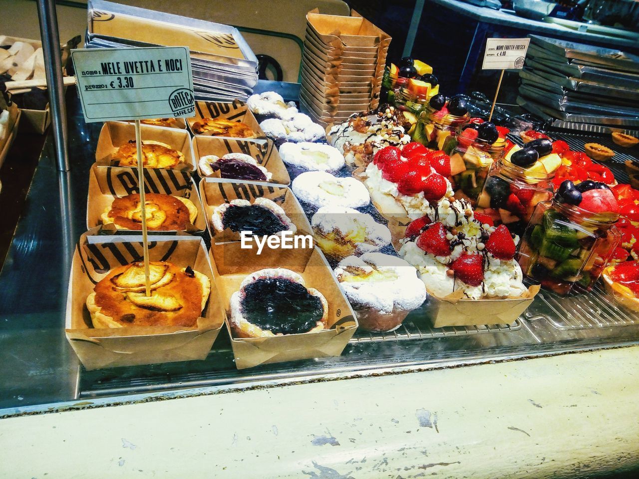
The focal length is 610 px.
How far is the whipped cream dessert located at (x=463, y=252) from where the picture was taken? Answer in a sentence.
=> The estimated depth of the whipped cream dessert located at (x=463, y=252) from the camera is 52.7 cm.
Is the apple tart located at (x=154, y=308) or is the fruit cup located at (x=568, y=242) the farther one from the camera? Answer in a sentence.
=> Comparing the fruit cup located at (x=568, y=242) and the apple tart located at (x=154, y=308), the more distant object is the fruit cup.
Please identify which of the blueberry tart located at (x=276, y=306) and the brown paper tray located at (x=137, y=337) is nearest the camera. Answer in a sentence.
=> Between the blueberry tart located at (x=276, y=306) and the brown paper tray located at (x=137, y=337), the one that comes first in depth is the brown paper tray.
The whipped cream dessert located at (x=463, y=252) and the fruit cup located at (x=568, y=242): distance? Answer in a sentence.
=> The actual distance between the whipped cream dessert located at (x=463, y=252) and the fruit cup located at (x=568, y=242) is close to 10.0 cm.
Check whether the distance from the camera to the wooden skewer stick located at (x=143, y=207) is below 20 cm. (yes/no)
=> no
